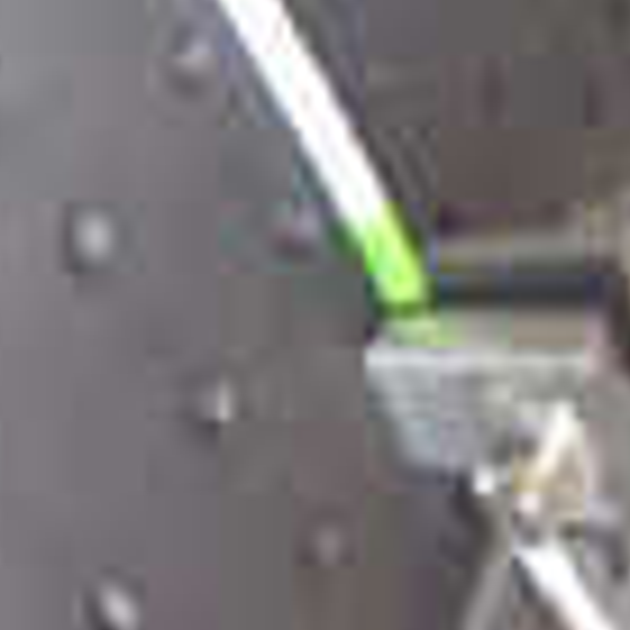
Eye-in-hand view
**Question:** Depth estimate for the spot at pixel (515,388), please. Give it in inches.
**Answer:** Roughly 4.8 in

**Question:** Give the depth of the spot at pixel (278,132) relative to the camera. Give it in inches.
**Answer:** Roughly 5.3 in

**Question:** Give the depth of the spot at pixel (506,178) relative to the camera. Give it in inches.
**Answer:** Roughly 6.8 in

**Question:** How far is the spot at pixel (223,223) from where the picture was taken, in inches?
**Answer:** Roughly 5.0 in

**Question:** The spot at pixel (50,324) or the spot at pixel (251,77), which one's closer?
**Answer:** The spot at pixel (50,324)

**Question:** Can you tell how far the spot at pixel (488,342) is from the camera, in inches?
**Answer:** Roughly 5.0 in

